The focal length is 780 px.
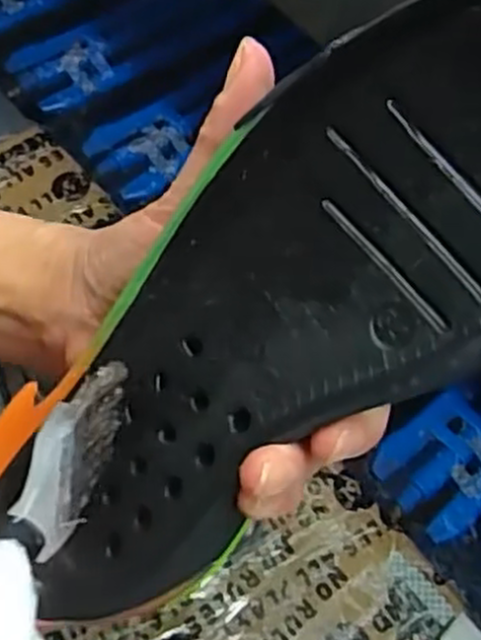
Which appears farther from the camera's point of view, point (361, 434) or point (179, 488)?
point (179, 488)

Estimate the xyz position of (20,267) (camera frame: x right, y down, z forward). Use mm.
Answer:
(-78, -19, 280)

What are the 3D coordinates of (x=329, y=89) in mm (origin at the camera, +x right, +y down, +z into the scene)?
(25, -64, 210)

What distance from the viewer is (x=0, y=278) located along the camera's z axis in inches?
11.08

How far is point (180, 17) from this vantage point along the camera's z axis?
849mm

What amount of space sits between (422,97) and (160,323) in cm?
10.7

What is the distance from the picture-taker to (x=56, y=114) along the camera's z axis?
0.803 meters

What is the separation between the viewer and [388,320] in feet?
0.690

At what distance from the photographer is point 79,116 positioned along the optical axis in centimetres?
80.6

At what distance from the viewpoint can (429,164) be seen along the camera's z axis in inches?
7.95

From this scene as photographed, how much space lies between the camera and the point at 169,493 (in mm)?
247

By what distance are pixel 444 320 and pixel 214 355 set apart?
0.239 feet

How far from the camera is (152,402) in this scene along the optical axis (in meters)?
0.253

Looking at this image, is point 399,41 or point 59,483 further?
point 59,483

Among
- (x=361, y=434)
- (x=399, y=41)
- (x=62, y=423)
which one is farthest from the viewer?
(x=62, y=423)

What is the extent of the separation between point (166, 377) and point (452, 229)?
10.2 centimetres

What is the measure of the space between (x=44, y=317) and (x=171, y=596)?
104mm

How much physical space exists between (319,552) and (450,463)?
143 mm

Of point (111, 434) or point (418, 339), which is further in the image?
point (111, 434)

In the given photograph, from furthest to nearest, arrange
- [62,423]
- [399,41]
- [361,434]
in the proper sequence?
1. [62,423]
2. [361,434]
3. [399,41]

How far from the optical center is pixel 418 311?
20.5cm

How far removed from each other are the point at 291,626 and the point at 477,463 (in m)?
0.211

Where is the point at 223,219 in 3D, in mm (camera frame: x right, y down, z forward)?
(-5, -31, 238)
